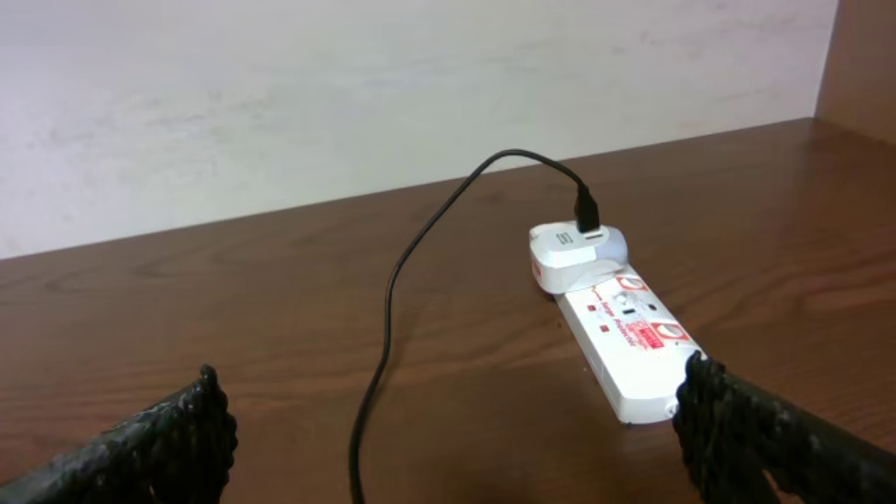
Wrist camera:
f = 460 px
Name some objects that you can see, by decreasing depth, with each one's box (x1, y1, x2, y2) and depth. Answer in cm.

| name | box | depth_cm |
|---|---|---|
| black usb cable | [349, 150, 601, 504] | 33.8 |
| white power strip | [529, 223, 701, 424] | 27.9 |

